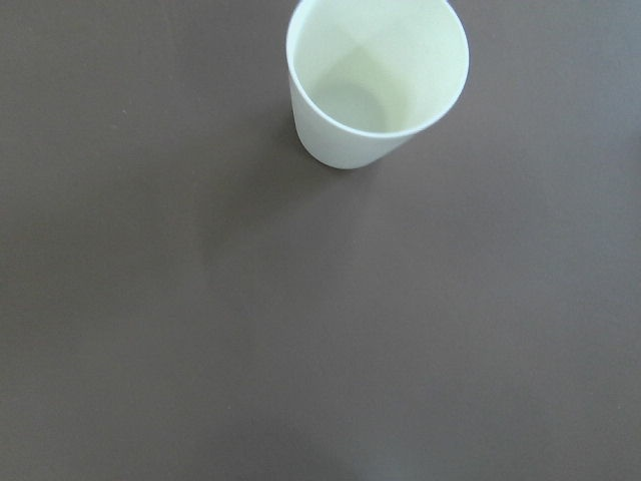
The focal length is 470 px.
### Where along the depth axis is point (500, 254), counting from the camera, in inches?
11.1

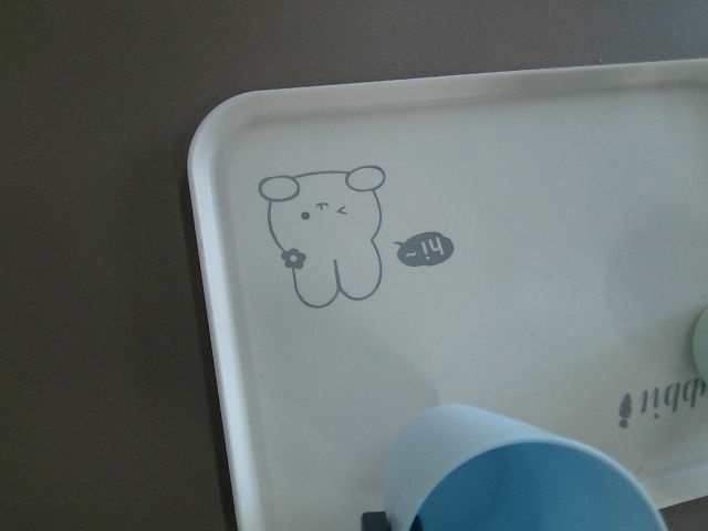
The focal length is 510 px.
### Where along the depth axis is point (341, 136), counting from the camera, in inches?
9.6

